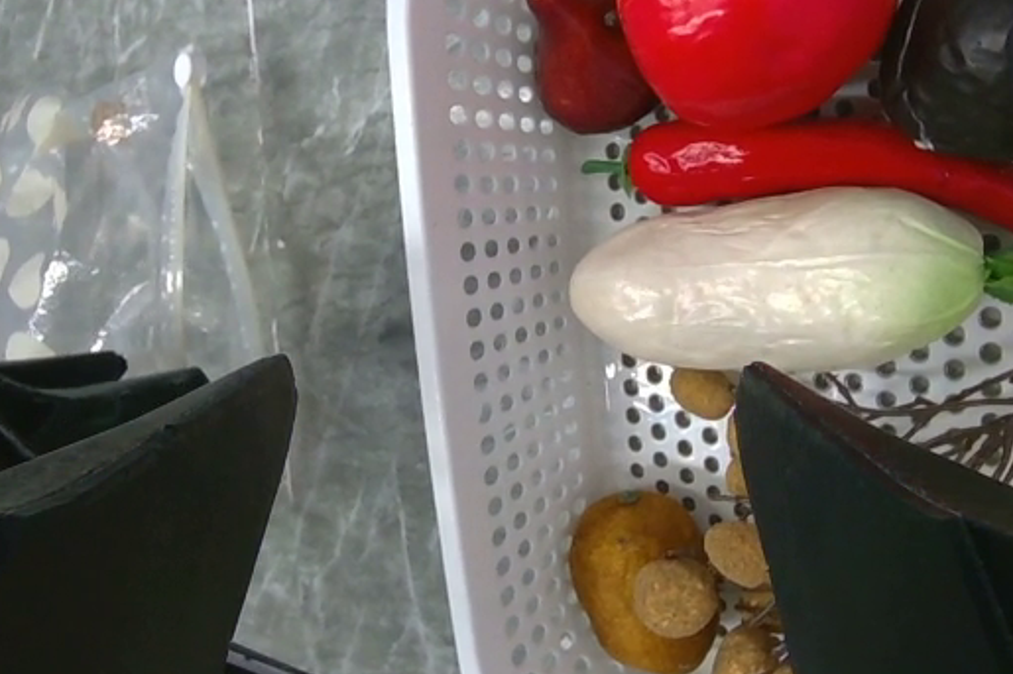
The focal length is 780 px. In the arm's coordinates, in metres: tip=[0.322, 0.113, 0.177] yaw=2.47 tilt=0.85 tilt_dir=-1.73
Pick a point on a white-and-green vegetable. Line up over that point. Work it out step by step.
White-and-green vegetable: at (777, 283)
Going straight down, the gripper lands at: (693, 293)
Offset right in the image ≈ 0.026 m
Offset up in the image ≈ 0.006 m
Image right, in the arm's axes = (cos(yaw), sin(yaw)) = (cos(2.47), sin(2.47)) = (-0.783, 0.622)
Image up, in the arm's axes = (-sin(yaw), cos(yaw)) = (-0.622, -0.783)
Move = offset right · image right + offset up · image up = 0.026 · (-0.783, 0.622) + 0.006 · (-0.622, -0.783) = (-0.024, 0.011) m
Goal = tip + move = (0.322, 0.113) + (-0.024, 0.011) = (0.298, 0.124) m
Length of the move = √((-0.024)² + 0.011²) = 0.026 m
Lined up before moving (within 0.02 m)? 0.026 ≥ 0.02, so no
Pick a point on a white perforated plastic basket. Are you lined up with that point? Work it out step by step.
White perforated plastic basket: at (410, 111)
Going straight down, the gripper lands at: (693, 293)
Offset right in the image ≈ -0.084 m
Offset up in the image ≈ 0.057 m
Image right, in the arm's axes = (cos(yaw), sin(yaw)) = (cos(2.47), sin(2.47)) = (-0.783, 0.622)
Image up, in the arm's axes = (-sin(yaw), cos(yaw)) = (-0.622, -0.783)
Move = offset right · image right + offset up · image up = -0.084 · (-0.783, 0.622) + 0.057 · (-0.622, -0.783) = (0.030, -0.097) m
Goal = tip + move = (0.322, 0.113) + (0.030, -0.097) = (0.352, 0.016) m
Length of the move = √(0.030² + (-0.097)²) = 0.102 m
Lined up (within 0.02 m)? 0.102 ≥ 0.02, so no
